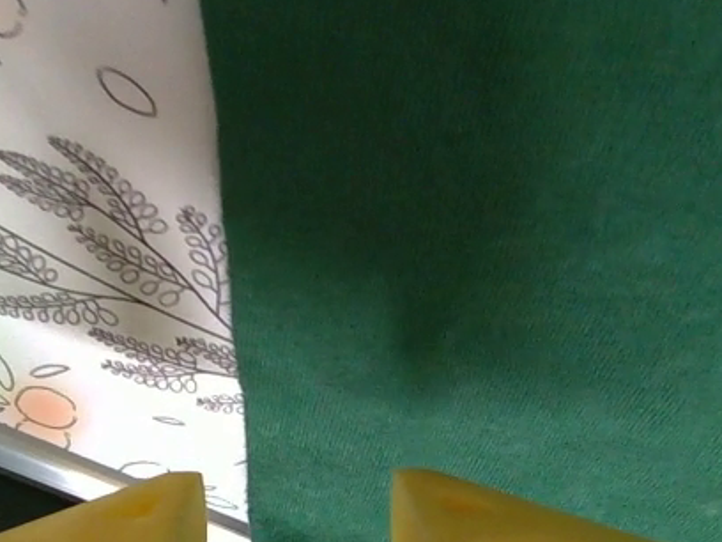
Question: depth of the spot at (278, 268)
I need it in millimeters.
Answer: approx. 93 mm

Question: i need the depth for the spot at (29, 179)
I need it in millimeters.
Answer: approx. 86 mm

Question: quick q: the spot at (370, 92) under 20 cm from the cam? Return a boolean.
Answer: true

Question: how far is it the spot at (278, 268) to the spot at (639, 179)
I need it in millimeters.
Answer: approx. 47 mm

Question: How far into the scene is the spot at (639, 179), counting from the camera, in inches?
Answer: approx. 3.4 in

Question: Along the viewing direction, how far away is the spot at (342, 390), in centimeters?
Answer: approx. 10.6 cm

